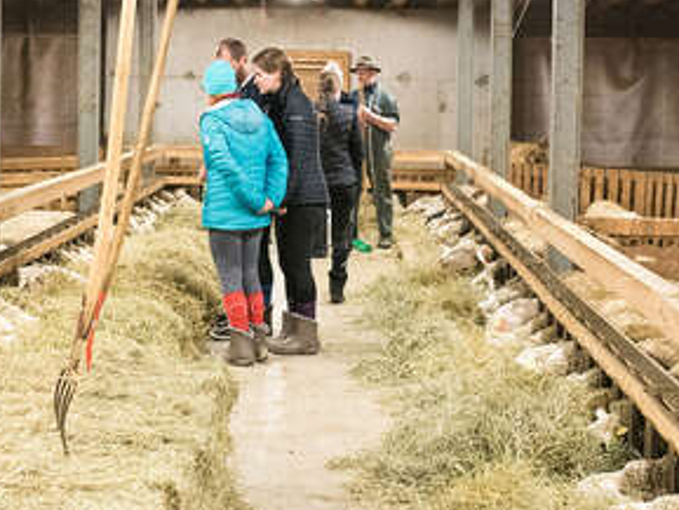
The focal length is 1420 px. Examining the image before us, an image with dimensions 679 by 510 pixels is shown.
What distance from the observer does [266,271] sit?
936 centimetres

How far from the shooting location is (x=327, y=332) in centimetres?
973

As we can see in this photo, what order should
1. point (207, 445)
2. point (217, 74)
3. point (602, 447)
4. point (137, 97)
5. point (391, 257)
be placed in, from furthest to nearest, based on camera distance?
point (137, 97) > point (391, 257) > point (217, 74) > point (602, 447) > point (207, 445)

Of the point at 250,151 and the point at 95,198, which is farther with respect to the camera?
the point at 95,198

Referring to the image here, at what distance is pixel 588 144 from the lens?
22.7 meters

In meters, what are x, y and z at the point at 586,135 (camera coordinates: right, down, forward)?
(3.88, -1.90, 22.78)

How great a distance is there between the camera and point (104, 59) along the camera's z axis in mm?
22286

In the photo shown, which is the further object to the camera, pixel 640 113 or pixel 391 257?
pixel 640 113

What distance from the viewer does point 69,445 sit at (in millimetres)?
4579

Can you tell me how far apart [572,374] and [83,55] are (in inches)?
284

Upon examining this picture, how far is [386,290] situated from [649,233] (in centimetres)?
196

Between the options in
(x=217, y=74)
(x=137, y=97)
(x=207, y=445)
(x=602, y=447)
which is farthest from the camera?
(x=137, y=97)

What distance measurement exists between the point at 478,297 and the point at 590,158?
12546 millimetres

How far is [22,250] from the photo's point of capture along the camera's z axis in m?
10.00

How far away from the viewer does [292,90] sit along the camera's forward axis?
876 cm

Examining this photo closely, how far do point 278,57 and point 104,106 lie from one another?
45.6 ft

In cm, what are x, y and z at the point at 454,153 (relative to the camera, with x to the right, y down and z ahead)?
(140, -124, 1747)

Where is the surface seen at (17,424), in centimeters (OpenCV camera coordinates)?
(-110, 58, 479)

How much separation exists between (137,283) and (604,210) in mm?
6707

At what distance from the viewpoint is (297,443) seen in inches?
272

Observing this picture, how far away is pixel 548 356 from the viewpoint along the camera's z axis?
26.1ft

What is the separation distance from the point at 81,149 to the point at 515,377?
7618mm

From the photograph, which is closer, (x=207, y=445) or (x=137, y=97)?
(x=207, y=445)
